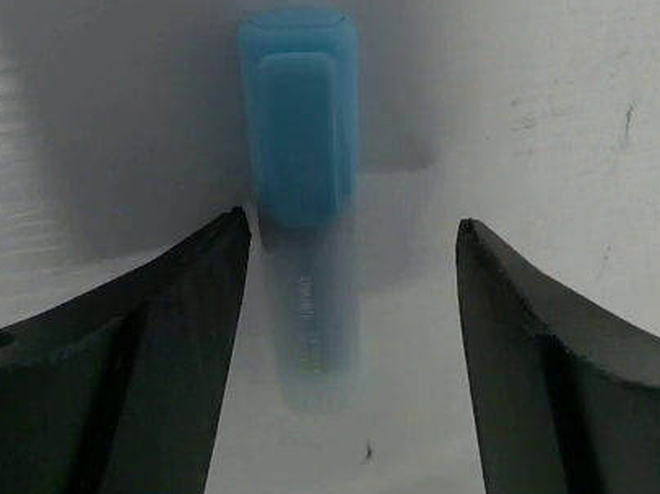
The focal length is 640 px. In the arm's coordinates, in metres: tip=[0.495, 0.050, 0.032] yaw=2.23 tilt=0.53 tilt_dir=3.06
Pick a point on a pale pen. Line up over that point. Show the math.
Pale pen: pixel (309, 324)
Where the gripper would land: (342, 217)
Gap right in the picture ≈ -0.008 m
Gap up in the picture ≈ -0.039 m
Picture right, in the arm's axes = (cos(yaw), sin(yaw)) = (cos(2.23), sin(2.23)) = (-0.612, 0.790)
Picture up, in the arm's axes = (-sin(yaw), cos(yaw)) = (-0.790, -0.612)
Move = gap right · picture right + gap up · picture up = -0.008 · (-0.612, 0.790) + (-0.039) · (-0.790, -0.612) = (0.036, 0.018) m
New position = tip + move = (0.495, 0.050) + (0.036, 0.018) = (0.531, 0.068) m
Length of the move = √(0.036² + 0.018²) = 0.040 m
Lined up before the move (within 0.02 m)? 0.040 ≥ 0.02, so no
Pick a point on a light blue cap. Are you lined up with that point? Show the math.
Light blue cap: pixel (296, 134)
Where the gripper would land: (342, 217)
Gap right in the picture ≈ -0.011 m
Gap up in the picture ≈ 0.026 m
Picture right, in the arm's axes = (cos(yaw), sin(yaw)) = (cos(2.23), sin(2.23)) = (-0.612, 0.790)
Picture up, in the arm's axes = (-sin(yaw), cos(yaw)) = (-0.790, -0.612)
Move = gap right · picture right + gap up · picture up = -0.011 · (-0.612, 0.790) + 0.026 · (-0.790, -0.612) = (-0.014, -0.025) m
New position = tip + move = (0.495, 0.050) + (-0.014, -0.025) = (0.481, 0.025) m
Length of the move = √((-0.014)² + (-0.025)²) = 0.029 m
Lined up (within 0.02 m)? 0.029 ≥ 0.02, so no
